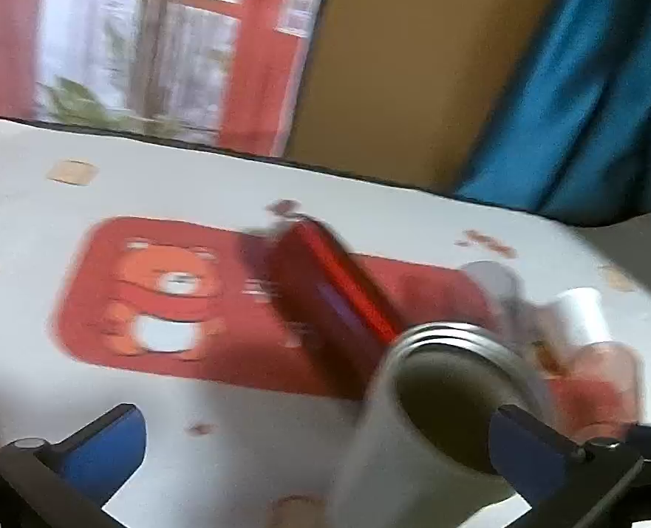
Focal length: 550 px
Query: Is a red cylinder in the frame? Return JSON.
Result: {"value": true}
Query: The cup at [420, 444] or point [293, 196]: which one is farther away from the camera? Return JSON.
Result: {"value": "point [293, 196]"}
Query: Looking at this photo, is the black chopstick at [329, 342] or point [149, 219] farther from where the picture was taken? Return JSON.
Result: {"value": null}
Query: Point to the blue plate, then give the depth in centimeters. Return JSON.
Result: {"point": null, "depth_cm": null}
